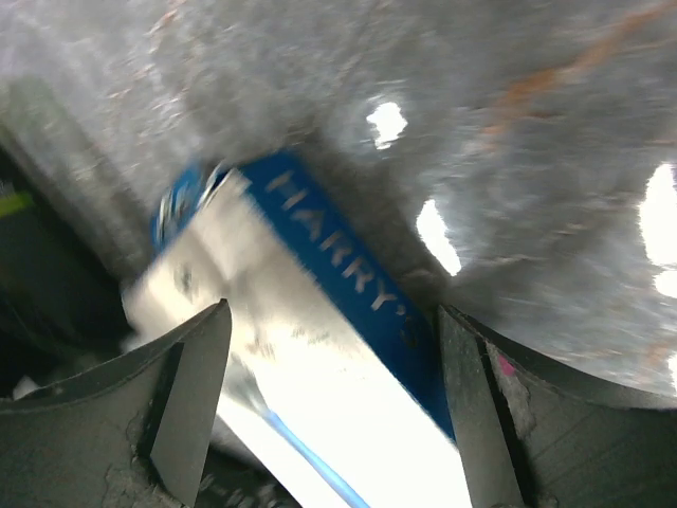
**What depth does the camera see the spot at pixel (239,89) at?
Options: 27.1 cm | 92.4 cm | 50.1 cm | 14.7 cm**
14.7 cm

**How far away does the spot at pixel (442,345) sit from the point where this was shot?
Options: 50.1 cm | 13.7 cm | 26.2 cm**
13.7 cm

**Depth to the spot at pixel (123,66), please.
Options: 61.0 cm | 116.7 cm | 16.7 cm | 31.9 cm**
16.7 cm

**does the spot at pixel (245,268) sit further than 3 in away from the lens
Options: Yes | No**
Yes

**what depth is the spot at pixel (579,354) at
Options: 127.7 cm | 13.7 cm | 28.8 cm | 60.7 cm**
13.7 cm

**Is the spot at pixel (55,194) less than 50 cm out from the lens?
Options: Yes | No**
Yes

